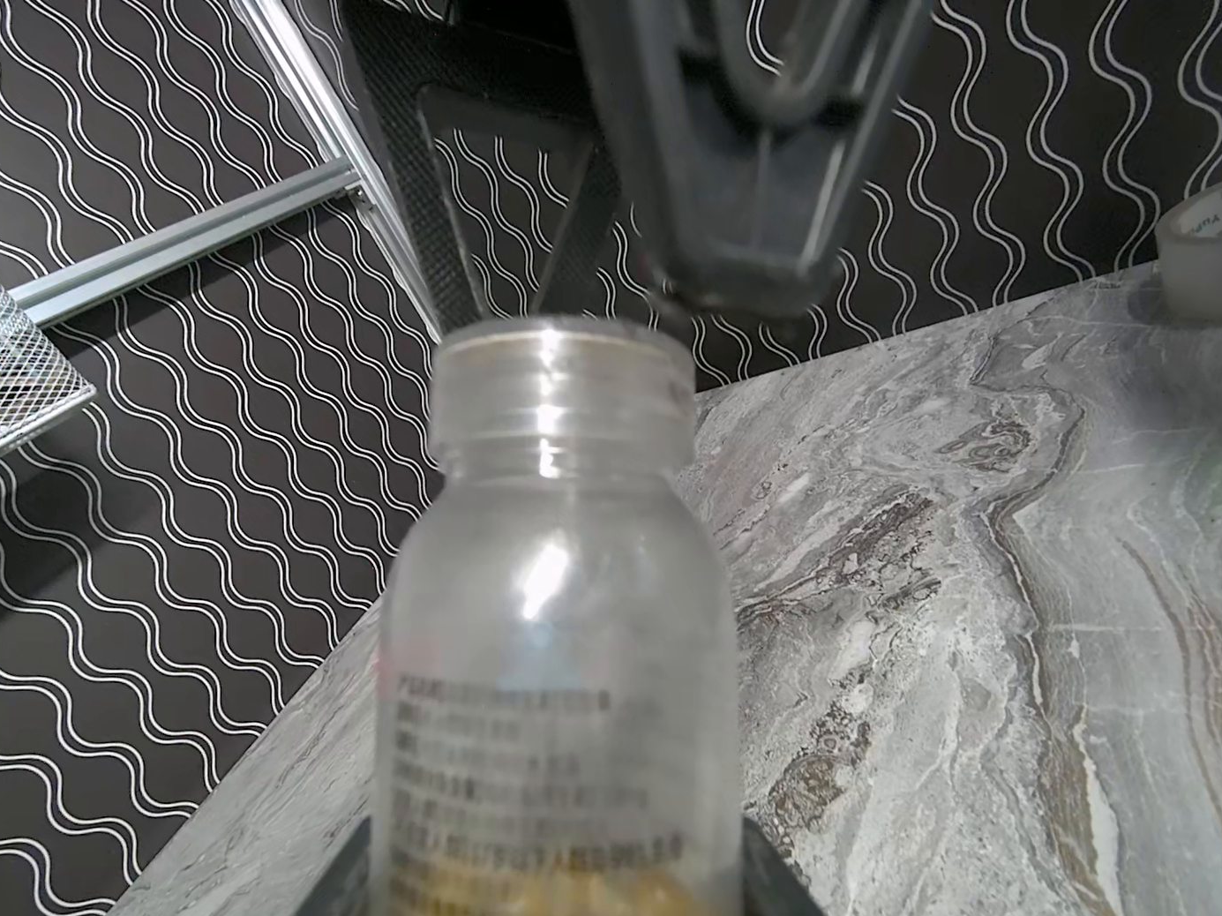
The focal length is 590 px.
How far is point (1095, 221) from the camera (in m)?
0.467
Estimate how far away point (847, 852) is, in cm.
23.6
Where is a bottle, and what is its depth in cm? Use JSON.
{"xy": [554, 836], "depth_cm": 6.2}
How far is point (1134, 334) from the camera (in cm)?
37.8
